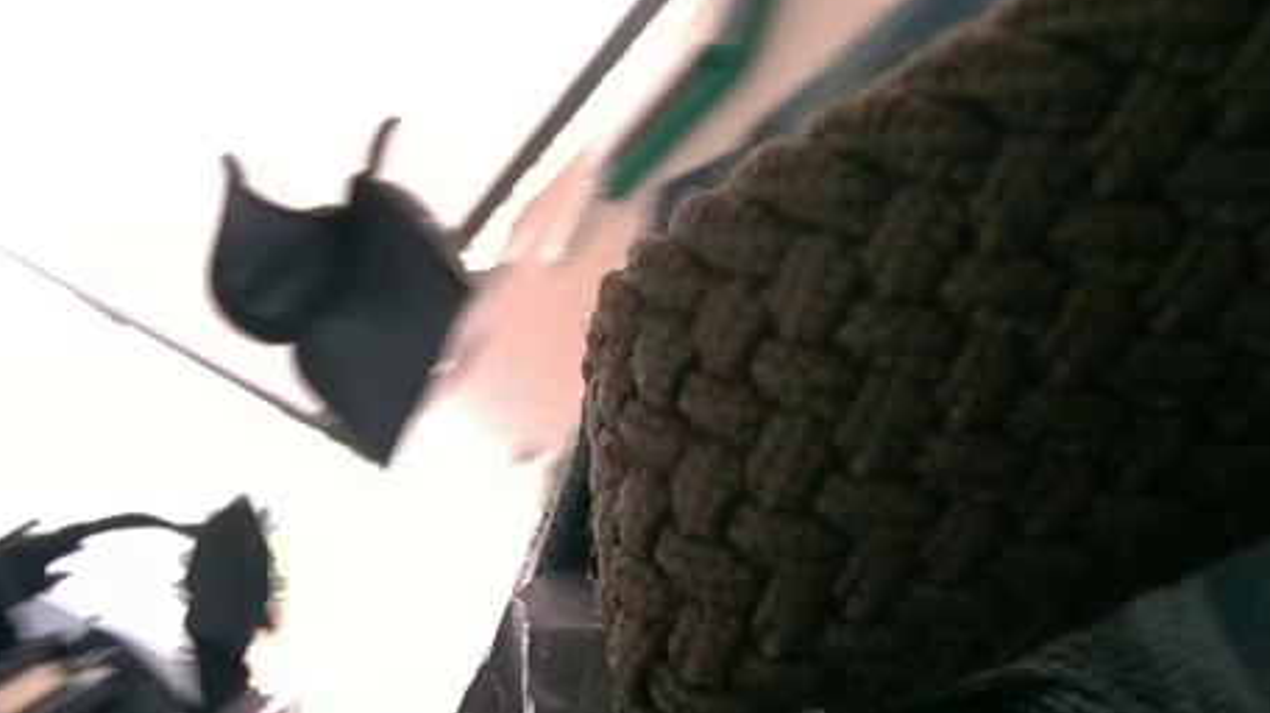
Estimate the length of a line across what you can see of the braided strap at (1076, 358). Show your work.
Actual size ≈ 3.1 cm
Edges: (932, 51), (1180, 578)
Size in pixels = √((1180 − 932)² + (578 − 51)²) = 582 px
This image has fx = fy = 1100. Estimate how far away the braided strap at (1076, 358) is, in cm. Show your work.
Distance from the camera = focal length × actual size / size in pixels = 1100 × 3.1 / 582 = 5.9 cm
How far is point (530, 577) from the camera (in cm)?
8.4
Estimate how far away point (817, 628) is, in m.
0.061
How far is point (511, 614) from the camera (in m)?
0.077
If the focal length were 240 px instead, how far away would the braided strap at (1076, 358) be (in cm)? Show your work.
Distance from the camera = focal length × actual size / size in pixels = 240 × 3.1 / 582 = 1.3 cm
